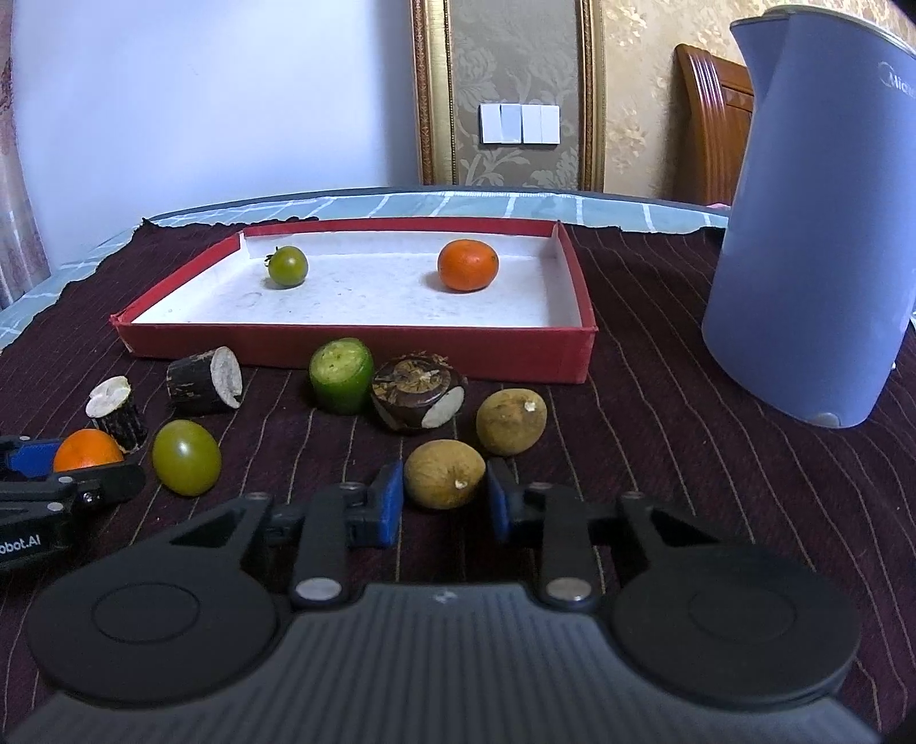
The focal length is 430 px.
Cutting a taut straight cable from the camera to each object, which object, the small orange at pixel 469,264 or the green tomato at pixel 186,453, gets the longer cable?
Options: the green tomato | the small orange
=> the small orange
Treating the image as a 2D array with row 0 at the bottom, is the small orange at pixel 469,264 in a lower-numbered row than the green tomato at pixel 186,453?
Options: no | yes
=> no
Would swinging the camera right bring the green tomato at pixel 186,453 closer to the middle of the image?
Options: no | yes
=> no
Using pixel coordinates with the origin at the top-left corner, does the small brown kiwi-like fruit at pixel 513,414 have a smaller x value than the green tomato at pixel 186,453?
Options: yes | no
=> no
